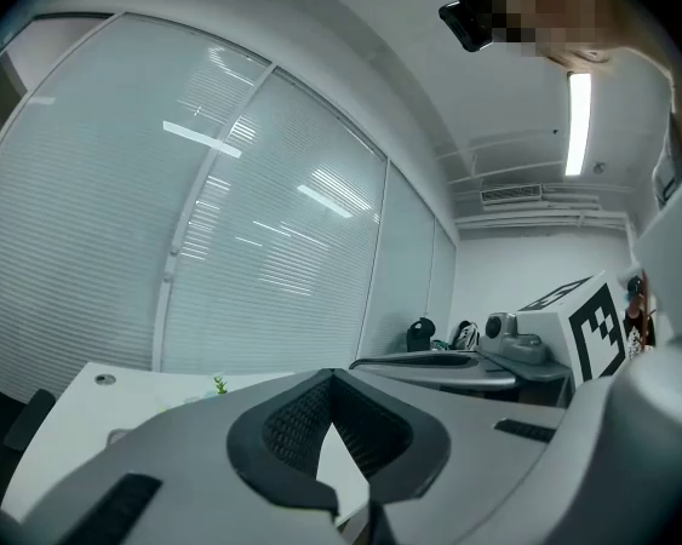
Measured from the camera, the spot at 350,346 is 115.3 cm away.
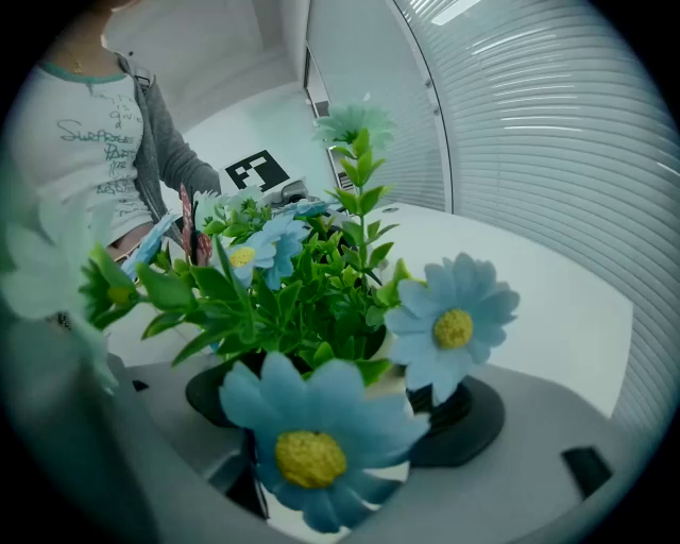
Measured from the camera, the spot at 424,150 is 49.6 cm away.
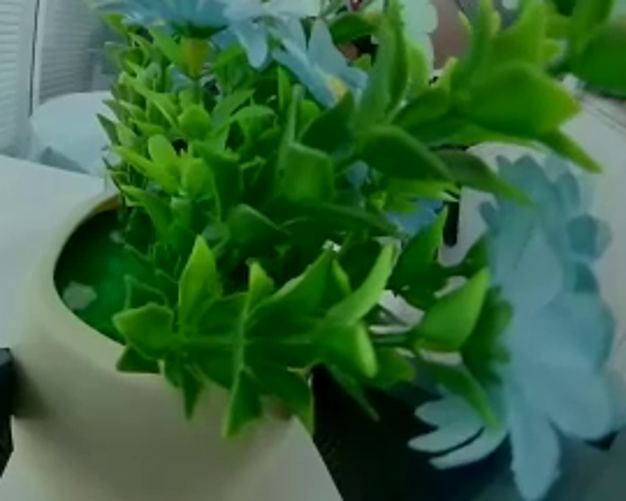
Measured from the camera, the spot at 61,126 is 49.7 cm away.
